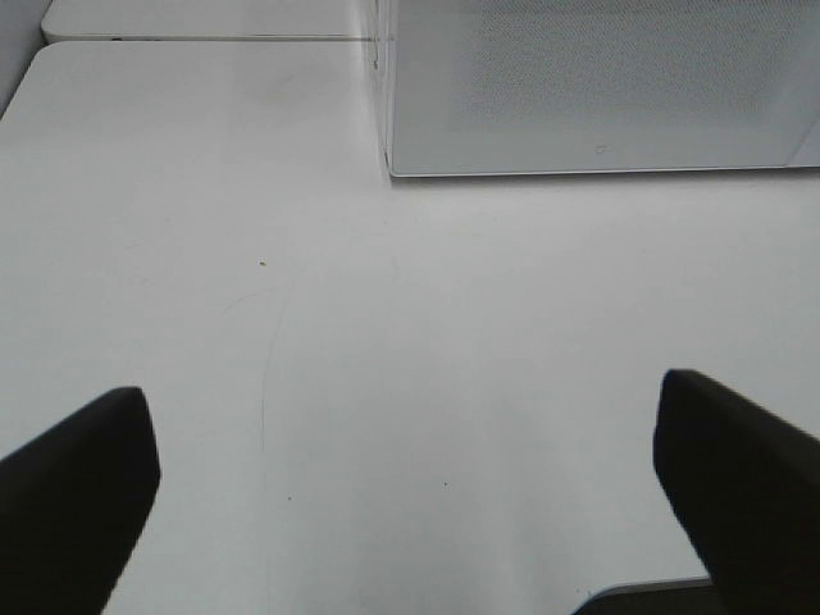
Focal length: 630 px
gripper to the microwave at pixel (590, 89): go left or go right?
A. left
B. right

B

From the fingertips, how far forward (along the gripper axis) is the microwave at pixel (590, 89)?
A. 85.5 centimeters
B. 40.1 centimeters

B

